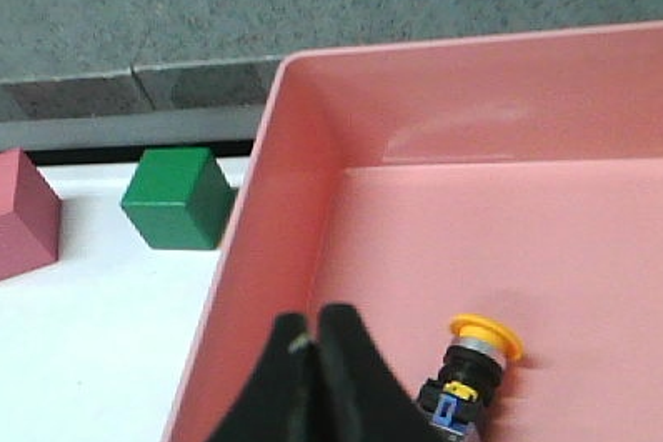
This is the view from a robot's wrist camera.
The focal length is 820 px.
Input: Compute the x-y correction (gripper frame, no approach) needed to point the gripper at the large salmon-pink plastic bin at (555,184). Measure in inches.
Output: 5.6 right, then 4.8 down
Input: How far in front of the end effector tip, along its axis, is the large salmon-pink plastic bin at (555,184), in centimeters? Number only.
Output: 35.8
